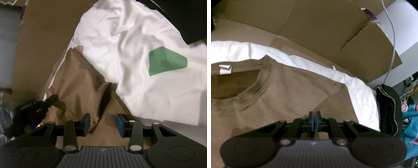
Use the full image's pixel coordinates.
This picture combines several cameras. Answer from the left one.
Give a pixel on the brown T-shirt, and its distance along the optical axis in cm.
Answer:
[78,81], 25.0 cm

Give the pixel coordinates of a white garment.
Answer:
(135,37)

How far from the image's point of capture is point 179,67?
0.107 meters

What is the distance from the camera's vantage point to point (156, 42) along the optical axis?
0.133 m

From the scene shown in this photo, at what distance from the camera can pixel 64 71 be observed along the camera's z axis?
12.31 inches

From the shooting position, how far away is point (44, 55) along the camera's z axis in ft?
1.435

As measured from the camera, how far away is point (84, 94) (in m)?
0.225

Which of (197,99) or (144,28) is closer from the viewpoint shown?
(197,99)

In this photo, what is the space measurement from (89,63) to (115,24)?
10.1 centimetres

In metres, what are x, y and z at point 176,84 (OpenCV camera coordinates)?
(0.084, -0.001, 0.108)

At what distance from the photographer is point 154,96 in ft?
0.416

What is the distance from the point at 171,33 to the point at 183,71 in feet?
0.183

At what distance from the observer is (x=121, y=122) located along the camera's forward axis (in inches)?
3.99

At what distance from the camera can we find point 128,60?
162mm

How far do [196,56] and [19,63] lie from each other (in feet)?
2.035

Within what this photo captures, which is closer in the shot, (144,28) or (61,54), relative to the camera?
(144,28)

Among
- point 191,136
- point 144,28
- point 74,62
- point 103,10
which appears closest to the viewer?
point 191,136

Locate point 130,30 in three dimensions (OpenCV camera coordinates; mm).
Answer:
(45, -91, 166)

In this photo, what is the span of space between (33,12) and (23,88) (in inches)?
20.69
